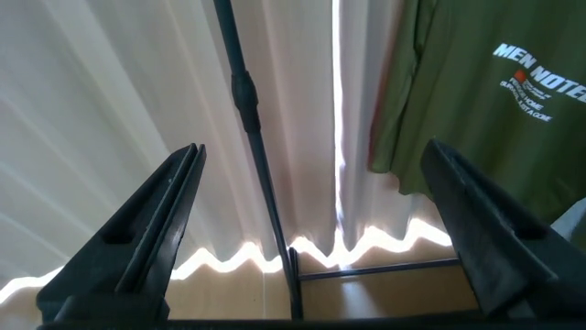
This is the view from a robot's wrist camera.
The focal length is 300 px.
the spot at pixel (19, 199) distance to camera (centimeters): 85.4
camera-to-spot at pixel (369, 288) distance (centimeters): 102.4
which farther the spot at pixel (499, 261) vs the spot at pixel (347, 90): spot at pixel (347, 90)
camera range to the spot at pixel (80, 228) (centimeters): 99.1
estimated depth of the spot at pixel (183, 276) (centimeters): 116.5
